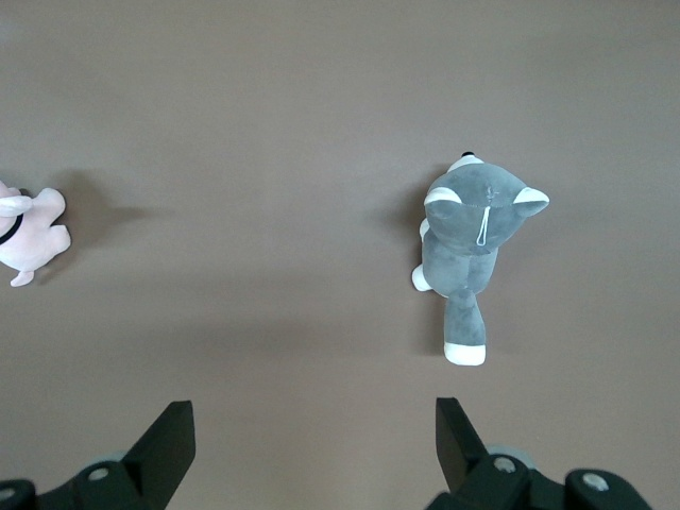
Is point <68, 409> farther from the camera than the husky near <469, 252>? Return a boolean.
true

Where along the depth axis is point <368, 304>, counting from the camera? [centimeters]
The estimated depth of point <368, 304> from the camera is 63.0 cm.

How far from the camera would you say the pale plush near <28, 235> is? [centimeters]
In camera coordinates, the pale plush near <28, 235> has a depth of 55.9 cm.

